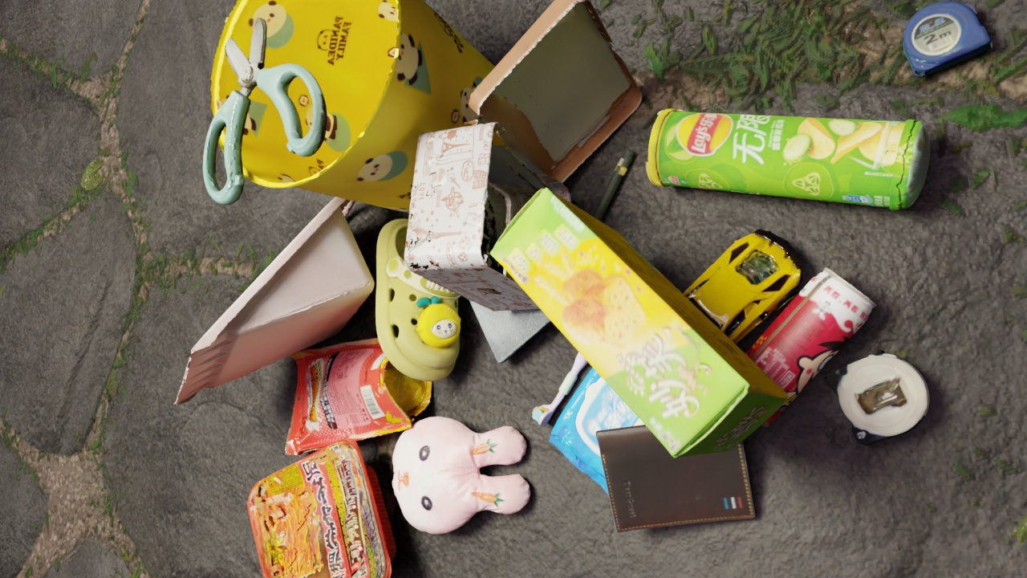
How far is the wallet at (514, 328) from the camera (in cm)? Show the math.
Edges: (477, 320), (549, 320)
True span ~ 7.6 cm
Span in the image = 549 - 477 = 72 px
Focal length ~ 740 px
Distance = focal length * true span / span in the image = 740 * 7.6 / 72 = 78.1 cm
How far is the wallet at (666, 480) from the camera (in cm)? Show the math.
Edges: (606, 479), (748, 479)
True span ~ 12.4 cm
Span in the image = 748 - 606 = 142 px
Distance = focal length * true span / span in the image = 740 * 12.4 / 142 = 64.6 cm
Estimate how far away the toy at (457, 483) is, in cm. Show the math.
Edges: (392, 487), (531, 488)
True span ~ 14.6 cm
Span in the image = sqrt((531 - 392)**2 + (488 - 487)**2) = 139 px
Distance = focal length * true span / span in the image = 740 * 14.6 / 139 = 77.7 cm
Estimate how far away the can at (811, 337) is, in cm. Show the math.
Edges: (875, 306), (766, 423)
True span ~ 13.3 cm
Span in the image = sqrt((875 - 766)**2 + (423 - 306)**2) = 160 px
Distance = focal length * true span / span in the image = 740 * 13.3 / 160 = 61.5 cm
